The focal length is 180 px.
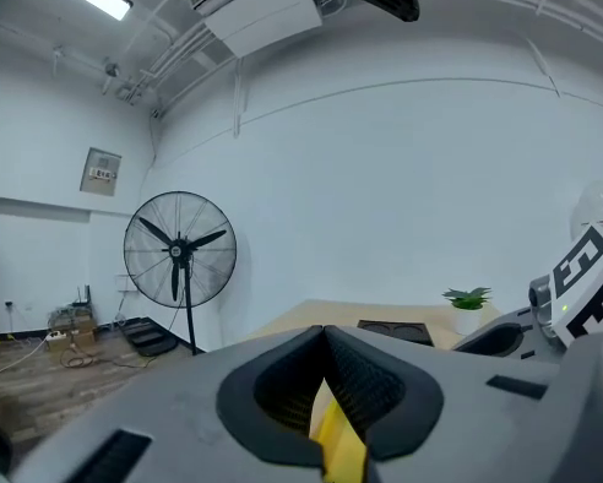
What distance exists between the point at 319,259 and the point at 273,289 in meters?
0.369

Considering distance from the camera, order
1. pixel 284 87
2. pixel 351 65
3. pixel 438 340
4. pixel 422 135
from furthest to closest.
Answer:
pixel 284 87 > pixel 351 65 > pixel 422 135 > pixel 438 340

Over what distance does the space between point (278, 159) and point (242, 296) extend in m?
0.983

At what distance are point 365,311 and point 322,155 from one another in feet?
2.986

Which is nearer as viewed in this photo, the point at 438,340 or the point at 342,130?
the point at 438,340

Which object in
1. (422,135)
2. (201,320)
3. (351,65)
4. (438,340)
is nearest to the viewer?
(438,340)

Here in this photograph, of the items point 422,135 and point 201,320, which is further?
point 201,320

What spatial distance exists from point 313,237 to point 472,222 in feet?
2.807

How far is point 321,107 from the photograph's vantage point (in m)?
1.072

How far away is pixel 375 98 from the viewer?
3.005ft

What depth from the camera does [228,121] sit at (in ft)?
4.768

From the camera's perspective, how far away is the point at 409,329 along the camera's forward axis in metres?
0.429

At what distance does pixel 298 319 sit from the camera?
750 mm

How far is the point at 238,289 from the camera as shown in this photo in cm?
129.6

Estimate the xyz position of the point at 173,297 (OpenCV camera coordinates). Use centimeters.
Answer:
(-83.6, 36.4, 107.0)

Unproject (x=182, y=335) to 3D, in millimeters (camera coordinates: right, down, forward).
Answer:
(-1222, 951, 1622)

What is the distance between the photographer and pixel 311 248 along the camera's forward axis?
3.486 ft

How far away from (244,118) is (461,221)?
1725mm

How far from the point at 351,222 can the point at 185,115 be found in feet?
7.842

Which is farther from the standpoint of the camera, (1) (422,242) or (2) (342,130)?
(2) (342,130)

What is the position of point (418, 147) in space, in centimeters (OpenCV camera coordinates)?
(62.3, -50.7, 81.3)

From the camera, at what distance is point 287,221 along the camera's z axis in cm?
114.0

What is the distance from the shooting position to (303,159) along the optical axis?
43.70 inches
